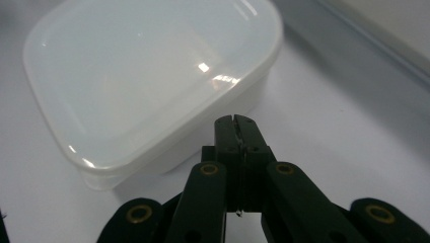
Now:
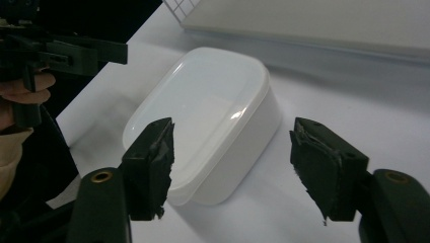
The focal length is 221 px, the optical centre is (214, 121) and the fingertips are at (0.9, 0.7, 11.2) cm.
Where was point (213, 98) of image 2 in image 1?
[193, 41]
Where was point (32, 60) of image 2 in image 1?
out of view
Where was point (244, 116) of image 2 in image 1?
[234, 91]
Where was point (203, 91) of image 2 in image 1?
[179, 22]
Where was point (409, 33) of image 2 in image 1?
out of view
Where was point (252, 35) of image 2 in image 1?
out of view
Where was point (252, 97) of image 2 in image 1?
[251, 67]
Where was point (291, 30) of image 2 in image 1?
out of view
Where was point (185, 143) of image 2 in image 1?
[130, 96]
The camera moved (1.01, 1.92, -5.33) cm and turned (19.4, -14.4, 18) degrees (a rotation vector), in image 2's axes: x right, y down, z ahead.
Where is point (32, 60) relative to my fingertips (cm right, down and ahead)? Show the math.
Same point in image 1: out of view, so can't triangulate
Depth by eye ≈ 18.5 cm
Right of the camera ≈ -15.4 cm
Down from the camera ≈ -5.2 cm
From the fingertips = (right, down, depth) − fingertips = (-15.4, -5.2, 18.5) − (0.9, 0.7, 11.2) = (-16.3, -5.9, 7.3) cm
Between the fingers? no
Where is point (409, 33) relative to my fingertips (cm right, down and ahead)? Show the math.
Same point in image 1: out of view, so can't triangulate
Depth by eye ≈ 17.3 cm
Right of the camera = (x − centre x) × depth / focal length = (409 − 214) × 17.3 / 221 = 15.3 cm
Down from the camera = (y − centre y) × depth / focal length = (33 − 121) × 17.3 / 221 = -6.9 cm
From the fingertips = (right, down, depth) − fingertips = (15.3, -6.9, 17.3) − (0.9, 0.7, 11.2) = (14.4, -7.6, 6.1) cm
Between the fingers? no
